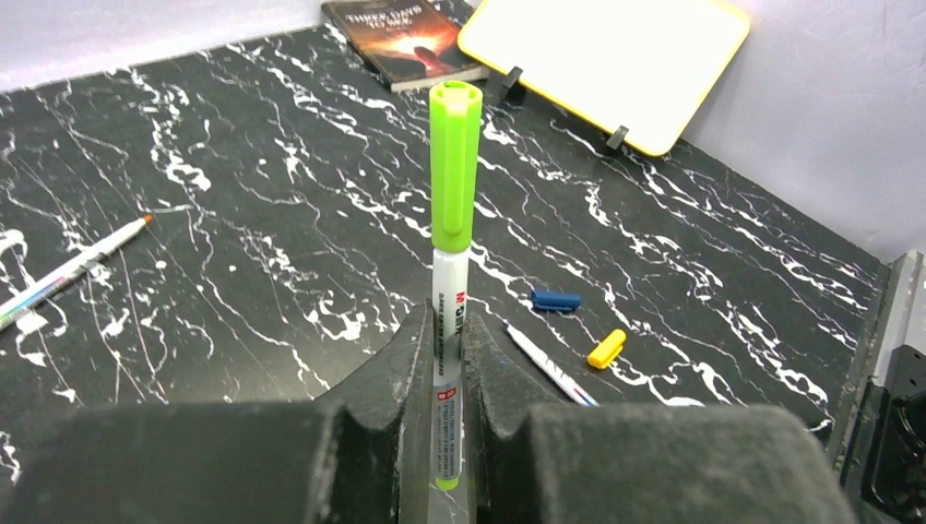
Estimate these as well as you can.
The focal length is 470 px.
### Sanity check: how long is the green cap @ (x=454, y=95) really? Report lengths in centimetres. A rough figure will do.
4 cm

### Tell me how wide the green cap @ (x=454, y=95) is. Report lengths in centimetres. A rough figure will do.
1 cm

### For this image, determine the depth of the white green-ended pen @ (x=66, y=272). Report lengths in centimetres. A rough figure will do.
31 cm

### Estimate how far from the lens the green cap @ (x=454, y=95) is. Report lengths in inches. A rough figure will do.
4 in

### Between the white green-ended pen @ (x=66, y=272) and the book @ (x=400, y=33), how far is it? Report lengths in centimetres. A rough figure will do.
48 cm

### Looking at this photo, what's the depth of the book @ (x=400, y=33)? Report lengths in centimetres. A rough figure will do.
62 cm

